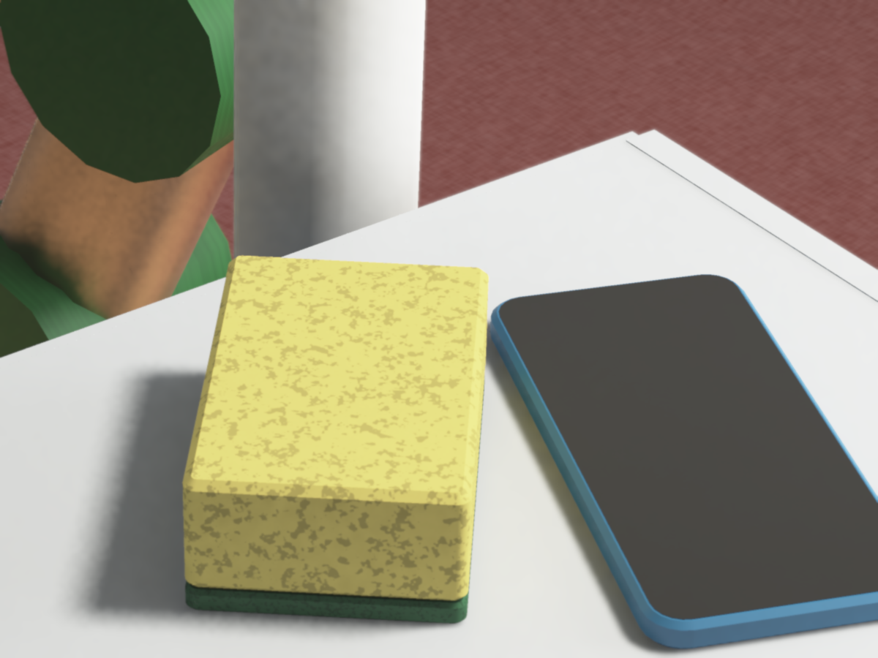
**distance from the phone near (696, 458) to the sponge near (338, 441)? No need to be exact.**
98 mm

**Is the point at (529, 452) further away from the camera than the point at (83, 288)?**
no

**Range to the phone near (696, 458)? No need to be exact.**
765 mm

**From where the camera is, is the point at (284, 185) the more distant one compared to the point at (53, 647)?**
yes

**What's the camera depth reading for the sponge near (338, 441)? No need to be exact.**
718 mm

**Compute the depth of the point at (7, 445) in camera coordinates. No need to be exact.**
776 mm

